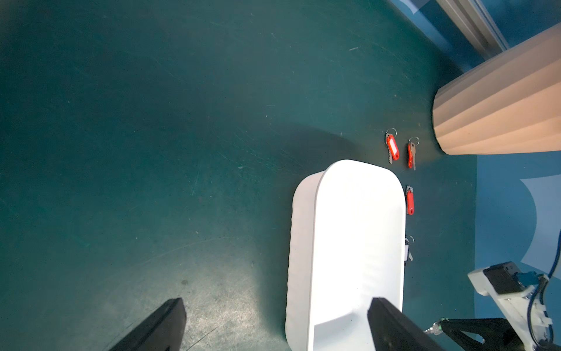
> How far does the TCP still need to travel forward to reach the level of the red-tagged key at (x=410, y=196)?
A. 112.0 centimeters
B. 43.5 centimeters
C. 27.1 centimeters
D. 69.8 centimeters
C
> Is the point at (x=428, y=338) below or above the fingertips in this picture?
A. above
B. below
B
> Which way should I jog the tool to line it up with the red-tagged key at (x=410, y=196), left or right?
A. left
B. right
B
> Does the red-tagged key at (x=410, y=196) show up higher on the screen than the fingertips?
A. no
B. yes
B
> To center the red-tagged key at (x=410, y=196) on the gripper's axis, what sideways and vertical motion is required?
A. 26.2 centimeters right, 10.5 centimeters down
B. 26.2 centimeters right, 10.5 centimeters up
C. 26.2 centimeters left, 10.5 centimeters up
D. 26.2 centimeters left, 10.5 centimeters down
A
